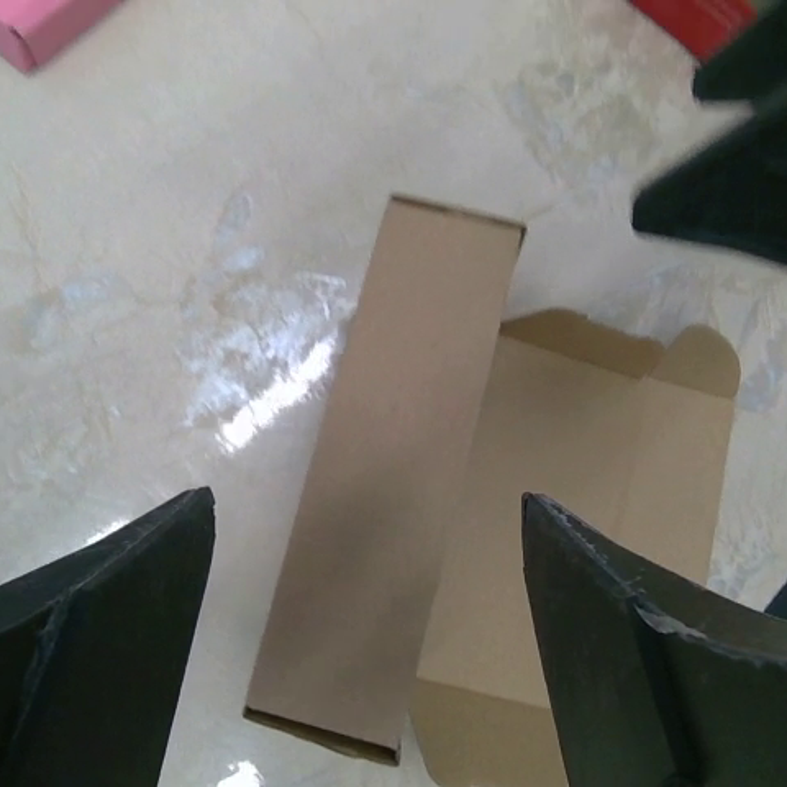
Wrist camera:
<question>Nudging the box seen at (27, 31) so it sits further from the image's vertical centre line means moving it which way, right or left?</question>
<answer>Left</answer>
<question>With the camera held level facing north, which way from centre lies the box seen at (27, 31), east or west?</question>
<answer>West</answer>
